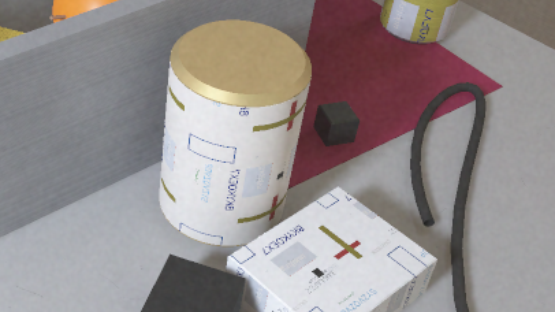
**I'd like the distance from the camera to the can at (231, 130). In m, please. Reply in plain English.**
Roughly 0.447 meters from the viewpoint.

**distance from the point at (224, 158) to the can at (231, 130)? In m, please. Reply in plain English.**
~0.019 meters

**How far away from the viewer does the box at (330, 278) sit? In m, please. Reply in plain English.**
Looks like 0.466 meters.

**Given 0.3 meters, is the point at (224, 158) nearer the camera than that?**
no

